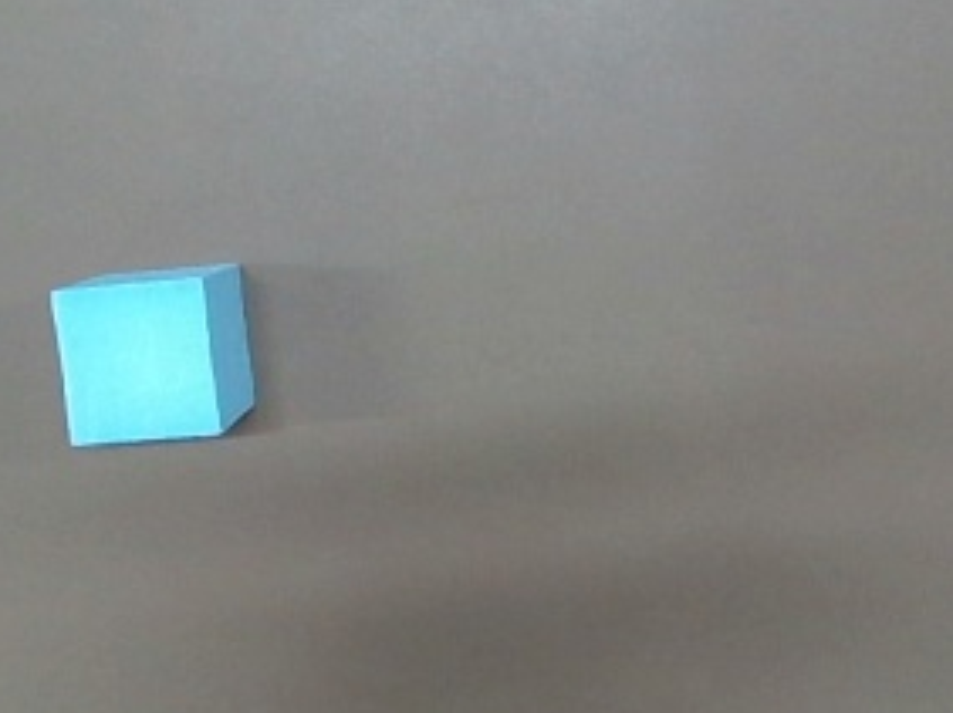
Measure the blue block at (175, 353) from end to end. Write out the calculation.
True span ~ 7.1 cm
Edge pixels: (62, 366), (246, 345)
Span in the image = sqrt((246 - 62)**2 + (366 - 345)**2) = 185 px
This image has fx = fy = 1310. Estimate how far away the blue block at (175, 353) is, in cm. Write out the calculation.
Distance from the camera = focal length * true span / span in the image = 1310 * 7.1 / 185 = 50.3 cm
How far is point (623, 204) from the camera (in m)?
0.54
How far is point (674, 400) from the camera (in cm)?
55.4
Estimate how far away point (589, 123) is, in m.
0.54
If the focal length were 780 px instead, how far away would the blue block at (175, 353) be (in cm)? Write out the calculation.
Distance from the camera = focal length * true span / span in the image = 780 * 7.1 / 185 = 29.9 cm
